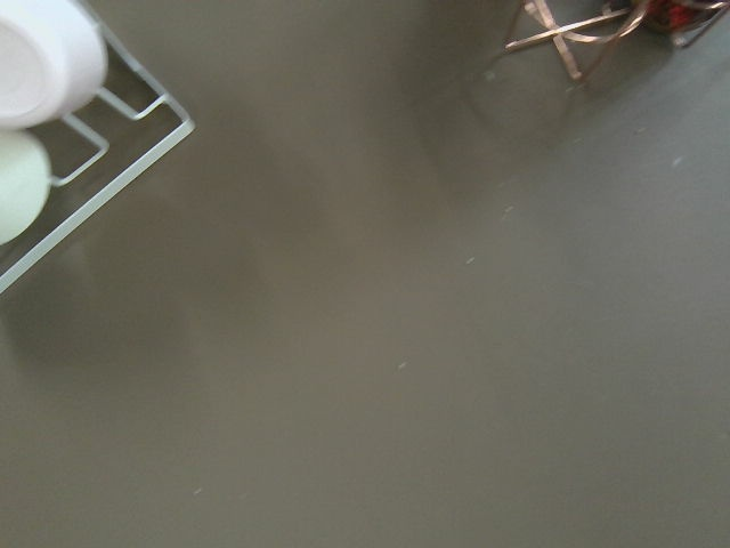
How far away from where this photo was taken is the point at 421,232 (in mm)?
379

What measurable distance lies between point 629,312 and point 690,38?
0.720 feet

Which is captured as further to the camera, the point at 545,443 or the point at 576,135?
the point at 576,135

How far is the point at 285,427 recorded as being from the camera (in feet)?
1.177

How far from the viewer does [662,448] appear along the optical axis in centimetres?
35.7

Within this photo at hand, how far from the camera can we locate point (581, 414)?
361 millimetres

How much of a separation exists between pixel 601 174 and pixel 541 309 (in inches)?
4.36

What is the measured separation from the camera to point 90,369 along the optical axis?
364mm

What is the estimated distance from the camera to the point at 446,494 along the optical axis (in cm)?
35.3

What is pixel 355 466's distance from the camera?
0.355 metres

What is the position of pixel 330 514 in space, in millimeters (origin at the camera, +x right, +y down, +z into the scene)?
(-23, 157, 351)

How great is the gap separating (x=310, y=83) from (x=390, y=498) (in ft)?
0.983

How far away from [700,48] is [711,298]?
0.192 metres

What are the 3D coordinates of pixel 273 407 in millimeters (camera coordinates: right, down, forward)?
(-63, 88, 360)

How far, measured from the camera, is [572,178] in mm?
386

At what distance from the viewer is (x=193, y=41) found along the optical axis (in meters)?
0.400

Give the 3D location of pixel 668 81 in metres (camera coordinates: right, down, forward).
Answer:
(0.228, -0.147, 0.398)

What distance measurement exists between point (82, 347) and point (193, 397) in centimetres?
8.5

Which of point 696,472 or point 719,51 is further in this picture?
point 719,51

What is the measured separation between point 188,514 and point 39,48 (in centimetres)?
28.5

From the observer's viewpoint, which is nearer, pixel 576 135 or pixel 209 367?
pixel 209 367
